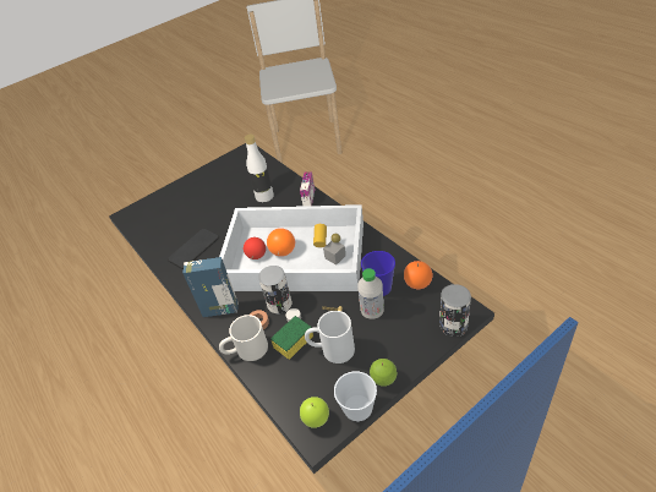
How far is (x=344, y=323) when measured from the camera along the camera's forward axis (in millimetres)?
1277

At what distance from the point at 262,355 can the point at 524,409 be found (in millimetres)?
614

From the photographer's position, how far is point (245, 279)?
1435 mm

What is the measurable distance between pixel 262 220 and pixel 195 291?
358 millimetres

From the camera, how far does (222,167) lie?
6.211ft

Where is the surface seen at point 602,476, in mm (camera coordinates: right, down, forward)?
(943, 792, 1883)

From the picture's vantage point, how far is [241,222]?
5.343 feet

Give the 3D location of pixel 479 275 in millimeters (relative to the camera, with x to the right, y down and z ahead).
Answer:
(714, 141, 2562)

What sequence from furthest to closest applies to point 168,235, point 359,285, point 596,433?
point 596,433 → point 168,235 → point 359,285

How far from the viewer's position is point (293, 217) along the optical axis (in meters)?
1.59

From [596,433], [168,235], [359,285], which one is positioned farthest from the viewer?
[596,433]

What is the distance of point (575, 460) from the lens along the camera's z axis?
1.93 meters

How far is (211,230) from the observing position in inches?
65.43

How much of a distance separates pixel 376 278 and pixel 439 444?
429mm

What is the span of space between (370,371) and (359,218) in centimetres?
46.7

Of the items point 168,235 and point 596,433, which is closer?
point 168,235

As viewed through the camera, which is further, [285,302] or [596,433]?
[596,433]

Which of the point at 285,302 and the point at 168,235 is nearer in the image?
the point at 285,302

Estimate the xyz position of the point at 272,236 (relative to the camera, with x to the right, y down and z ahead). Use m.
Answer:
(-0.156, -0.026, 1.495)

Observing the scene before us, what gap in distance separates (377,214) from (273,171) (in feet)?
3.94

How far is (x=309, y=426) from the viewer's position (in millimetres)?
1151

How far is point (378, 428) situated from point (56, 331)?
5.401ft

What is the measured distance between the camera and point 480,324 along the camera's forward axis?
4.296 ft
